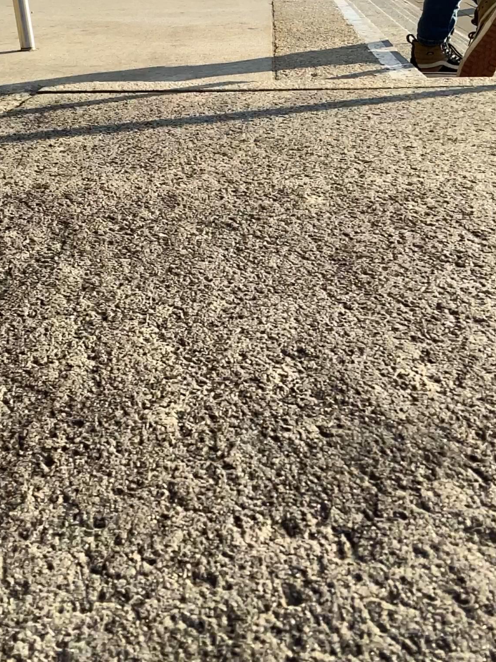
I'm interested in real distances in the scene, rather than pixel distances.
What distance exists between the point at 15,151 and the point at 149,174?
25 centimetres

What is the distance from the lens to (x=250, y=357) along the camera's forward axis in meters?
0.53

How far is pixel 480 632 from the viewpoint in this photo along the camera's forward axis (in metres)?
0.33

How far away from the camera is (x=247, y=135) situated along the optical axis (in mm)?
1048

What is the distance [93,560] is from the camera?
1.22 feet

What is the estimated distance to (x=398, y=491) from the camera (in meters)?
0.41

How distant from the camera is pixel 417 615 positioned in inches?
13.4

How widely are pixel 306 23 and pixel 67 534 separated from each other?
249 cm

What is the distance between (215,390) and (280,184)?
41 centimetres

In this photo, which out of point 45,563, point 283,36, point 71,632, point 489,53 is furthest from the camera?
point 283,36

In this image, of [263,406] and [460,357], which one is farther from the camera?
[460,357]

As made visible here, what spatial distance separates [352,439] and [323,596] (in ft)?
0.39

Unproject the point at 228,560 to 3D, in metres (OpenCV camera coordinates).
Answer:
(-0.01, 0.12, 0.37)

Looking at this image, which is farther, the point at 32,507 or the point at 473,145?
the point at 473,145

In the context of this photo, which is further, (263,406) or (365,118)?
(365,118)

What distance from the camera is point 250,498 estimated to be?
41 cm

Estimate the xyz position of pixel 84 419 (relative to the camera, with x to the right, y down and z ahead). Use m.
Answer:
(-0.11, 0.06, 0.47)

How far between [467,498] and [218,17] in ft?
8.58

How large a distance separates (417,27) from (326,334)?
179cm

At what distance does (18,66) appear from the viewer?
1.81m

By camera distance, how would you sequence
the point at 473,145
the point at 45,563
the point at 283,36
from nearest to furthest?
the point at 45,563 → the point at 473,145 → the point at 283,36

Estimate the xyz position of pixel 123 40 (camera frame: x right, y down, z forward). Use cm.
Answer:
(-40, -94, 222)

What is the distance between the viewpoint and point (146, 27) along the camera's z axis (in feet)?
8.10
